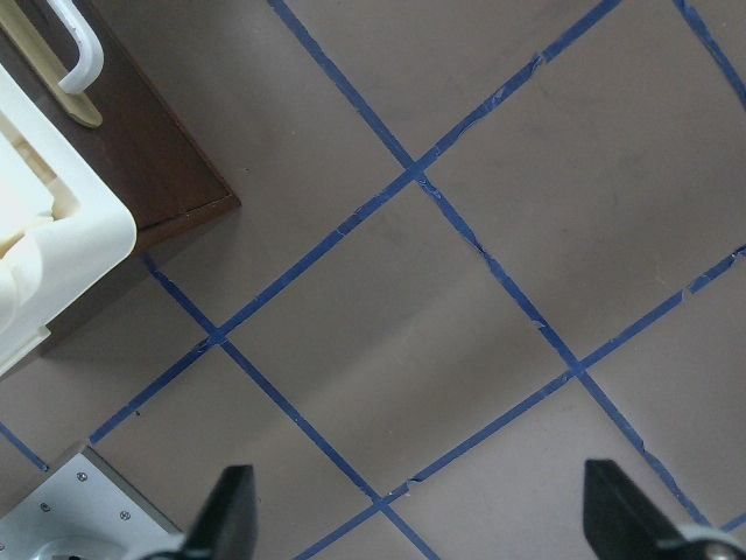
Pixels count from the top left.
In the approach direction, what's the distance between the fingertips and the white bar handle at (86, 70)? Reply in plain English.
The approach-axis offset between the TCP and the white bar handle at (86, 70) is 15.1 centimeters.
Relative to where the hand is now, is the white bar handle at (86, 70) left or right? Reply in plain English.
The lateral correction needed for the white bar handle at (86, 70) is to the left.
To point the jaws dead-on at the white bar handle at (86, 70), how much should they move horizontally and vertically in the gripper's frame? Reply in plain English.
To center the white bar handle at (86, 70) on the tool axis, the gripper moves 17.2 centimeters left and 15.9 centimeters up.
